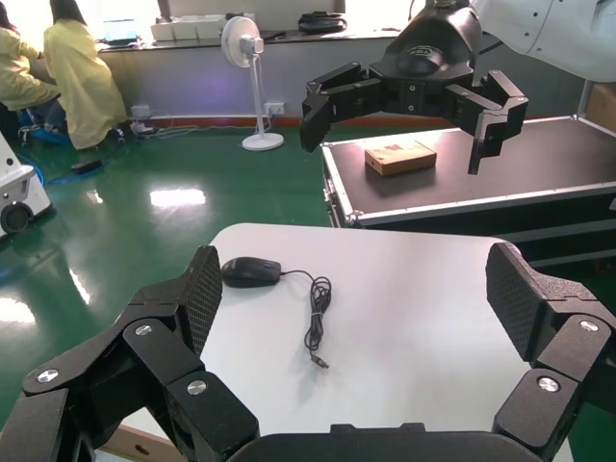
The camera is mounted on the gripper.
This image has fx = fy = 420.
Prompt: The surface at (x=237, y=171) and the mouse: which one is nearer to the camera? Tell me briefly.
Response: The mouse, it seems.

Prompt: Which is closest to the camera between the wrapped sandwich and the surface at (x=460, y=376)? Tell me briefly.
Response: The camera can't see the wrapped sandwich from here.

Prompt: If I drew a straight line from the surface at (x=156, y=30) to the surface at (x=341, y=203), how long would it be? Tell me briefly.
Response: Best guess: 283.0 centimeters.

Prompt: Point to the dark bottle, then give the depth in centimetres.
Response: No dark bottle in view, so I can't say.

